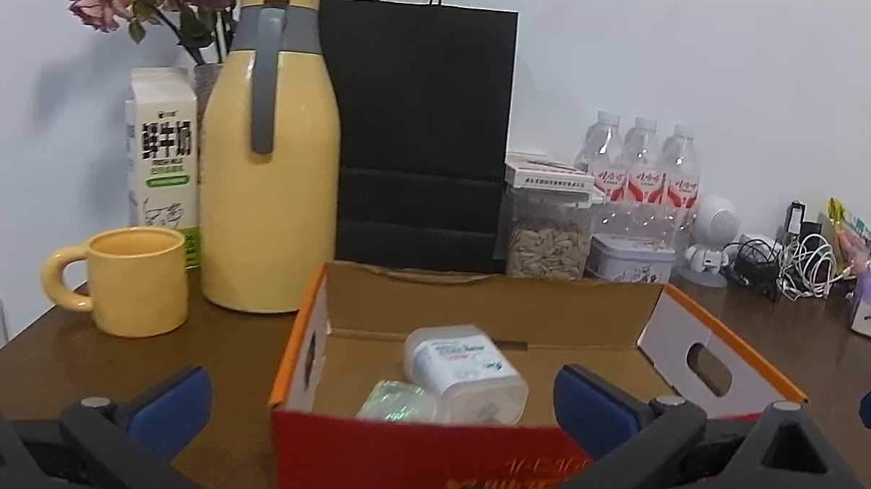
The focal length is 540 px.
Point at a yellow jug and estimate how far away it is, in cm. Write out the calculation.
Position in the image: (268, 206)
Endpoints: (202, 145), (338, 150)
Apparent size = √((338 − 202)² + (150 − 145)²) = 136 px
Actual size ≈ 13.1 cm
Depth = focal length × actual size / apparent size = 540 × 13.1 / 136 = 52.0 cm
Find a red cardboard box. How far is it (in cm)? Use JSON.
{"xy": [644, 339], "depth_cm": 46.7}
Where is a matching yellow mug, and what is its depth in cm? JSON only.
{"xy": [136, 267], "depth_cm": 41.5}
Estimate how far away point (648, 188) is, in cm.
67.7
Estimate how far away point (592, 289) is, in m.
0.460
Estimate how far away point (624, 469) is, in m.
0.071
